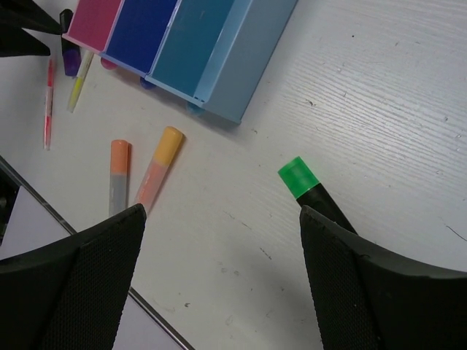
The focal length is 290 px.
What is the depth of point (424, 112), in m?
0.232
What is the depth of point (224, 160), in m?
0.314
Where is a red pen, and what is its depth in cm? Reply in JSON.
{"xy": [49, 95], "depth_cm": 45.8}
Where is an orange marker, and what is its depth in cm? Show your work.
Pixel: (172, 138)
Edges: (149, 164), (165, 172)
Span in pixels = sqrt((165 - 149)^2 + (172 - 164)^2) = 18 px
Real span: about 2.2 cm
Distance = focal length * real span / span in pixels = 290 * 2.2 / 18 = 35.4 cm
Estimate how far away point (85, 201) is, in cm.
41.4
